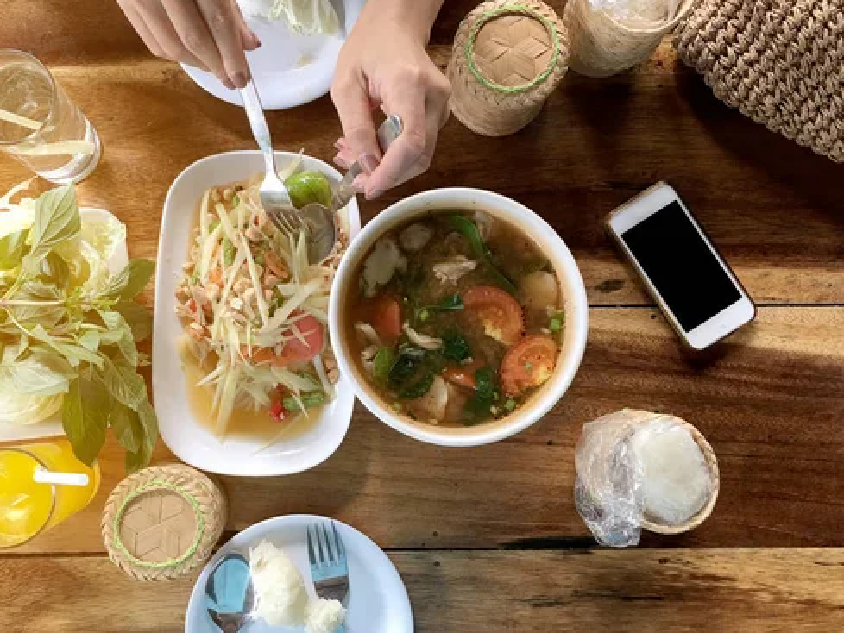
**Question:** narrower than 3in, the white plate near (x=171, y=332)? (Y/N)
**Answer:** N

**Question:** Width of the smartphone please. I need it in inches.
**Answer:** 2.3in

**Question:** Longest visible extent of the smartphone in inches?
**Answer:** 4.9in

